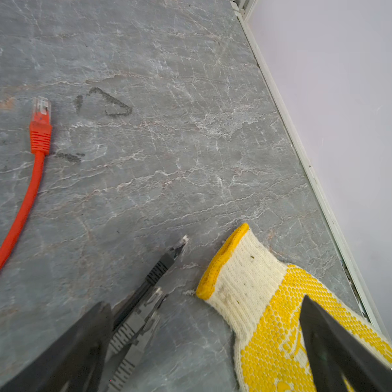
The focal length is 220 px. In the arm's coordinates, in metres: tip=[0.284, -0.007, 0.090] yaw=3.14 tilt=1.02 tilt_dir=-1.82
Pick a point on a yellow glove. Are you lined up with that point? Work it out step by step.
Yellow glove: at (262, 288)
Going straight down, the gripper lands at: (164, 316)
Offset right in the picture ≈ 0.082 m
Offset up in the picture ≈ 0.019 m
Picture right, in the arm's axes = (cos(yaw), sin(yaw)) = (cos(3.14), sin(3.14)) = (-1.000, 0.002)
Picture up, in the arm's axes = (-sin(yaw), cos(yaw)) = (-0.002, -1.000)
Move = offset right × picture right + offset up × picture up = 0.082 × (-1.000, 0.002) + 0.019 × (-0.002, -1.000) = (-0.082, -0.019) m
Target = tip + move = (0.284, -0.007) + (-0.082, -0.019) = (0.202, -0.026) m
Distance to move = √((-0.082)² + (-0.019)²) = 0.084 m
Lined up (within 0.02 m)? 0.084 ≥ 0.02, so no
